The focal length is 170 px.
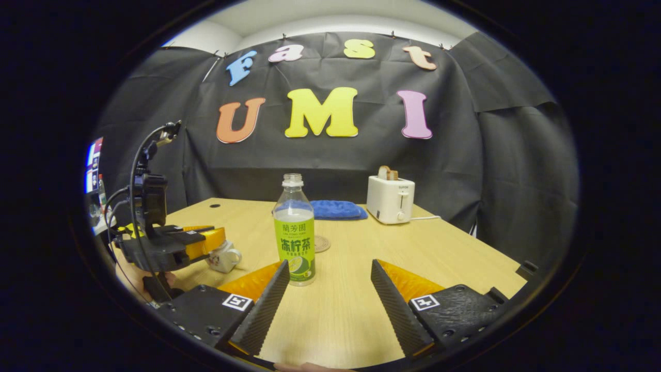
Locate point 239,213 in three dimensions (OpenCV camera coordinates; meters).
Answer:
(-0.379, 0.107, 0.595)

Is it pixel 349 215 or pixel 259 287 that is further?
pixel 349 215

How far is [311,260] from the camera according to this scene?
241 millimetres

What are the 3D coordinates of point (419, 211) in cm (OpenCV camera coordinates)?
(37.2, 10.4, 63.7)

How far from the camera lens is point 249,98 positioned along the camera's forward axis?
2.447ft

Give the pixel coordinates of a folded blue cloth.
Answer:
(335,208)

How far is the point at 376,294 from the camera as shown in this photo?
0.702 feet

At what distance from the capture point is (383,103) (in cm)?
67.5

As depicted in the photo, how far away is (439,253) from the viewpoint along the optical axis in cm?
31.3

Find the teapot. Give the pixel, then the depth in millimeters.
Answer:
(225,257), 233 millimeters

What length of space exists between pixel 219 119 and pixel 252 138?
365 mm

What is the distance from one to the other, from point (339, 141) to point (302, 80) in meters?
0.467

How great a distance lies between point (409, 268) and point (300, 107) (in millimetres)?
847

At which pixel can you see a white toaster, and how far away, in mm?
[390,199], 500 mm

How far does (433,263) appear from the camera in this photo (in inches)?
10.90

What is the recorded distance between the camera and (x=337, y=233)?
469mm

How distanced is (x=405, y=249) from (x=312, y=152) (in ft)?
1.963

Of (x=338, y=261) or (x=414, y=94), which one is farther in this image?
(x=414, y=94)

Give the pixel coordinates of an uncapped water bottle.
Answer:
(294, 232)

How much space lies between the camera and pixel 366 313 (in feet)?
0.560
